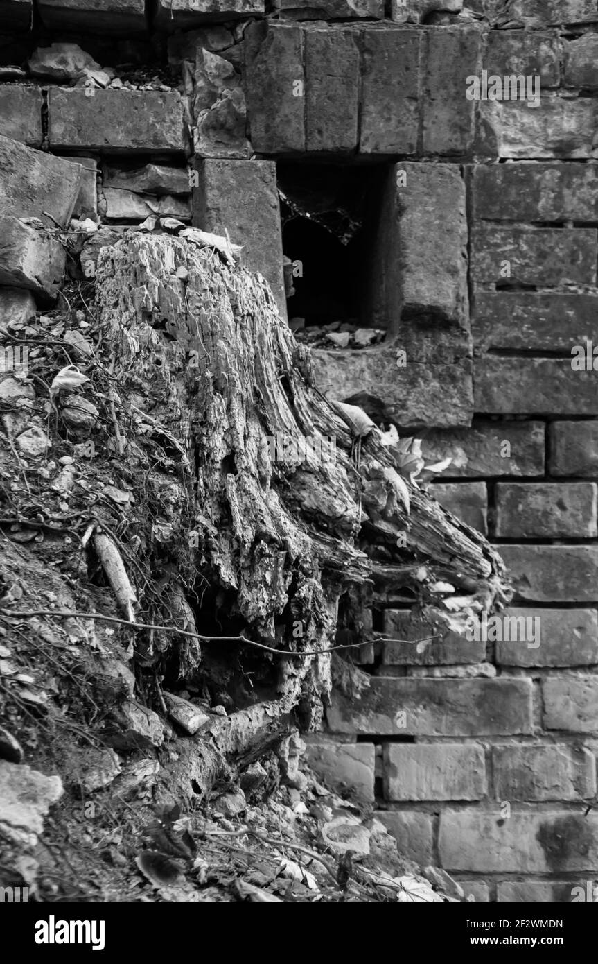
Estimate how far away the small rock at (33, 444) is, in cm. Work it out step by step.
Edge pixels: (15, 442), (51, 442)
True span ≈ 10.5 cm
Apparent span = 51 − 15 = 36 px
Focal length ≈ 850 px
Distance = focal length × true span ÷ apparent span = 850 × 10.5 ÷ 36 = 247.9 cm
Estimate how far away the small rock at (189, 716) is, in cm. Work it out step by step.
Edge pixels: (162, 693), (203, 728)
True span ≈ 15.2 cm
Apparent span = √((203 − 162)² + (728 − 693)²) = 54 px
Distance = focal length × true span ÷ apparent span = 850 × 15.2 ÷ 54 = 239.3 cm
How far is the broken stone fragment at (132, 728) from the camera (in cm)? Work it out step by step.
Edge pixels: (104, 732), (166, 732)
True span ≈ 15.6 cm
Apparent span = 166 − 104 = 62 px
Distance = focal length × true span ÷ apparent span = 850 × 15.6 ÷ 62 = 213.9 cm
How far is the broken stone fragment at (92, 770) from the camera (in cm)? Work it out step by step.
Edge pixels: (64, 770), (121, 770)
True span ≈ 13.4 cm
Apparent span = 121 − 64 = 57 px
Distance = focal length × true span ÷ apparent span = 850 × 13.4 ÷ 57 = 199.8 cm
